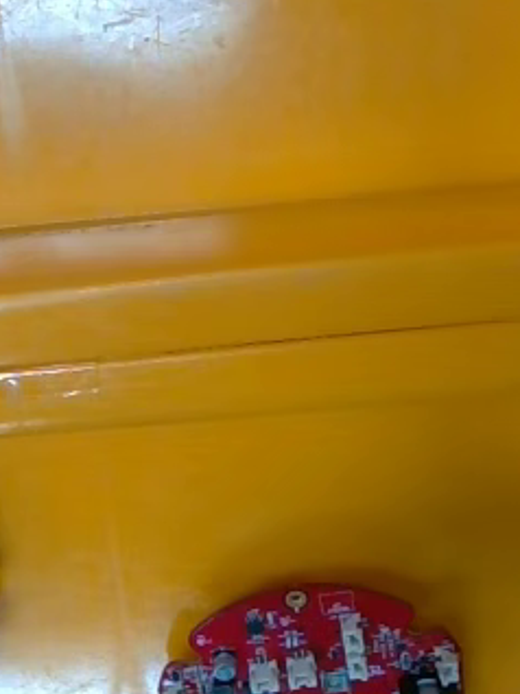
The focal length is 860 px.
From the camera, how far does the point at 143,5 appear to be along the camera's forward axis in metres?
0.21

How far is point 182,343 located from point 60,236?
6.5 cm

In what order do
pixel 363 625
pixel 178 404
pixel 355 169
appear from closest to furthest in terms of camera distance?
pixel 178 404 → pixel 355 169 → pixel 363 625

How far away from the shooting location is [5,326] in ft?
0.56

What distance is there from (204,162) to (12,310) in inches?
2.97

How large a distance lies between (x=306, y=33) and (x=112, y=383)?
103mm

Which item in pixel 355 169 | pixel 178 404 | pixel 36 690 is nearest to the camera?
pixel 178 404

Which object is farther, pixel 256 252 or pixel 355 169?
pixel 355 169

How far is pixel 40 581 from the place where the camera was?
0.842 feet

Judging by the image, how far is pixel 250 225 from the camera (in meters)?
0.21

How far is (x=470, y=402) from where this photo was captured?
238 millimetres

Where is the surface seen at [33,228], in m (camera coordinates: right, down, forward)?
(-0.059, -0.031, 0.229)

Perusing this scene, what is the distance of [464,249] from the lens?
0.542ft

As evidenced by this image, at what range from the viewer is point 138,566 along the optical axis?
0.25 metres

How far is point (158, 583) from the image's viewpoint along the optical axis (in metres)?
0.26

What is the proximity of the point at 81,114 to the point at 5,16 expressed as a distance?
29 mm

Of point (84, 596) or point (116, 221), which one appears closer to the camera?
point (116, 221)

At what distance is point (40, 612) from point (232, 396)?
12.7cm

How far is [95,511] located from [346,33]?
0.484 ft

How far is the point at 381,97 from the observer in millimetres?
219

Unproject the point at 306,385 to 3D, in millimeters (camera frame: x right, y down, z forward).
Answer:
(9, 8, 172)

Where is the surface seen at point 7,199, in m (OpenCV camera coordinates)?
(-0.065, -0.038, 0.228)
